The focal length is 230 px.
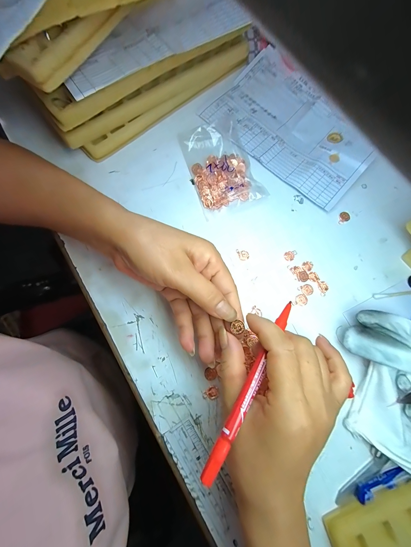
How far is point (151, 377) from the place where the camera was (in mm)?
218

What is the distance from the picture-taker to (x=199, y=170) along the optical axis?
264 millimetres

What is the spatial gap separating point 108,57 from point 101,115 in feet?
0.167

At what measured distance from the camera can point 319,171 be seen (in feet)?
0.894

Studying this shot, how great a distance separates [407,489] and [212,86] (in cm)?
47.7

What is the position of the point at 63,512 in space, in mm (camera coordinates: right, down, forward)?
(-103, 173, 164)

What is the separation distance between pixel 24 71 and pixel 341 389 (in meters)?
0.349

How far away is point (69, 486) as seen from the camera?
0.176m

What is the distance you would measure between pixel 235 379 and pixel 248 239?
150mm

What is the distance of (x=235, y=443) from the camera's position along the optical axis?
147mm

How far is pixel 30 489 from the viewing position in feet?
0.525

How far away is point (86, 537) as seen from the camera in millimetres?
163

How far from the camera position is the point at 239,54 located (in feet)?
0.943

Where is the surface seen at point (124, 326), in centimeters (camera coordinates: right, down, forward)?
(-8.2, 5.4, 22.9)

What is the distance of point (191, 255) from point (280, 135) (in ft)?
0.749

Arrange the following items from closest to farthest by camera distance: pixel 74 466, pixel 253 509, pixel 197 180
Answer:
pixel 253 509 → pixel 74 466 → pixel 197 180

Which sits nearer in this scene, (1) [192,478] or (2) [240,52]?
(1) [192,478]

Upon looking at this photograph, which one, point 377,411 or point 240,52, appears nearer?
point 377,411

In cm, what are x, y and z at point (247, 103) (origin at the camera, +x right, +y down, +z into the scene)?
(5.6, -22.5, 29.9)

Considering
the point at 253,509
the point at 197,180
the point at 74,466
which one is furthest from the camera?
the point at 197,180

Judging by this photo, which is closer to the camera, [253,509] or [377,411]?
[253,509]

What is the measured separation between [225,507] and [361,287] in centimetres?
24.9

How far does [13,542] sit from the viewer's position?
0.141m
